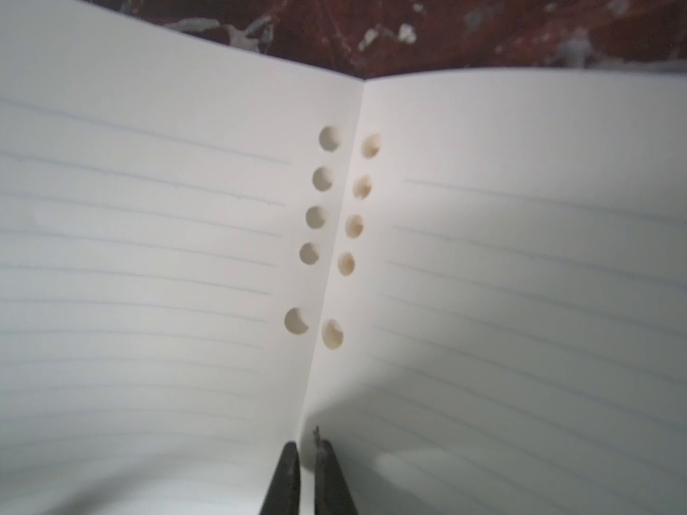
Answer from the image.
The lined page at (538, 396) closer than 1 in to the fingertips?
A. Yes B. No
B.
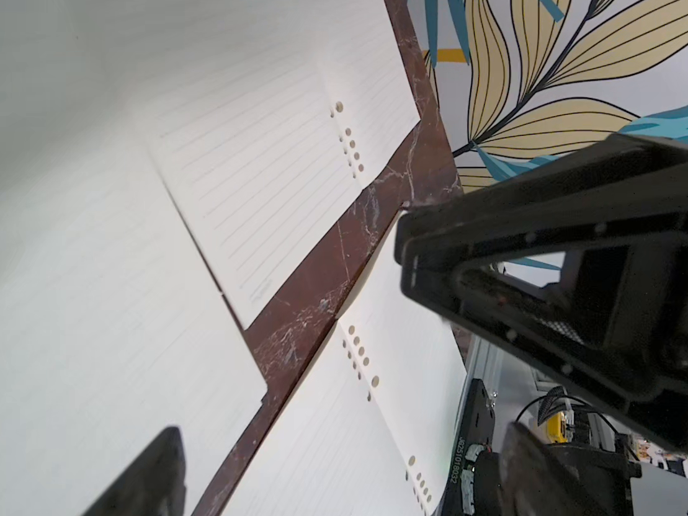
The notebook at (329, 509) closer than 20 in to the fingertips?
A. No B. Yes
B.
